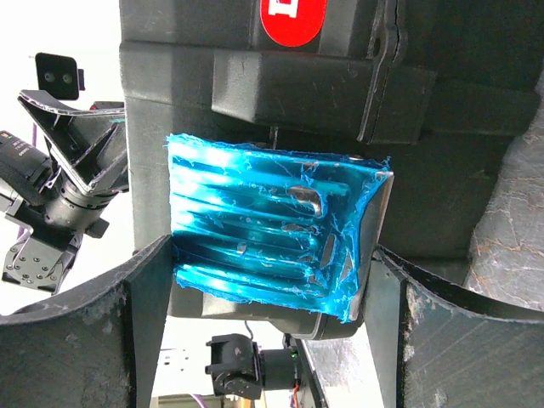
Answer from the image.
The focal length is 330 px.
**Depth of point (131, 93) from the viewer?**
around 14 cm

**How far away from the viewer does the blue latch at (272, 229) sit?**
around 13 cm

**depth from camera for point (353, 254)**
around 12 cm

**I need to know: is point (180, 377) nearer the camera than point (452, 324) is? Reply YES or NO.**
NO

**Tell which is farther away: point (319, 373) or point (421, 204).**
point (319, 373)

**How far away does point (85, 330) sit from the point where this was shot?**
around 7 cm

